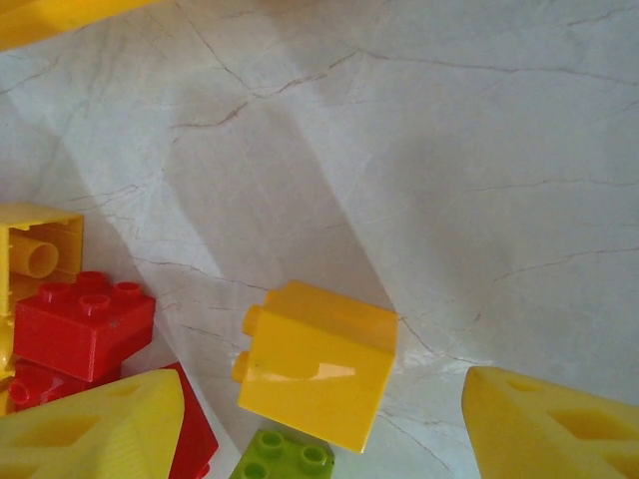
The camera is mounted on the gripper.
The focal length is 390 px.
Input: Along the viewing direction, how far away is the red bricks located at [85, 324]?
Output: 12.2 centimeters.
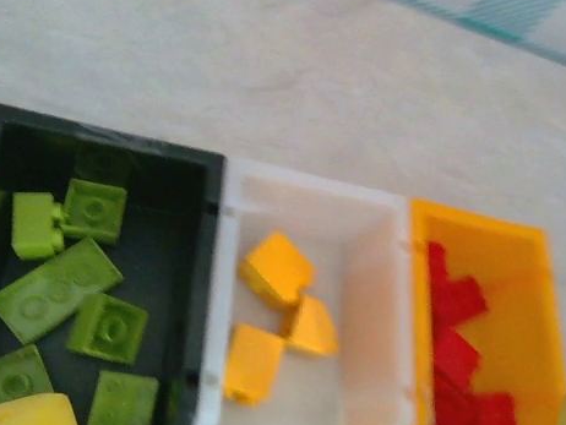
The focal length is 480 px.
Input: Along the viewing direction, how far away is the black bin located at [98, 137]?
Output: 25.8 centimeters.
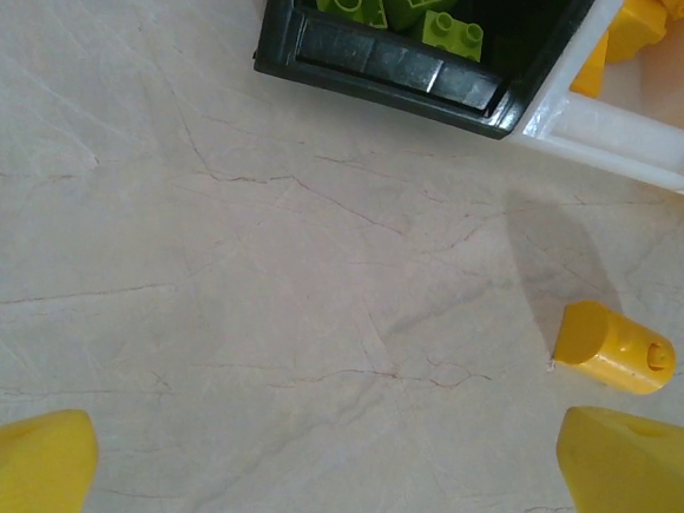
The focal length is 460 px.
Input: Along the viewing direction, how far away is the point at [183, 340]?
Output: 18.8 centimeters.
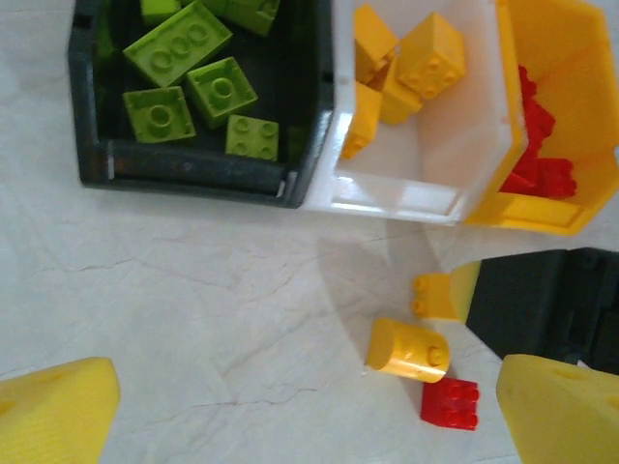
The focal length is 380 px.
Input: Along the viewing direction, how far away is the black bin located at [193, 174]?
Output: 20.4 centimeters.
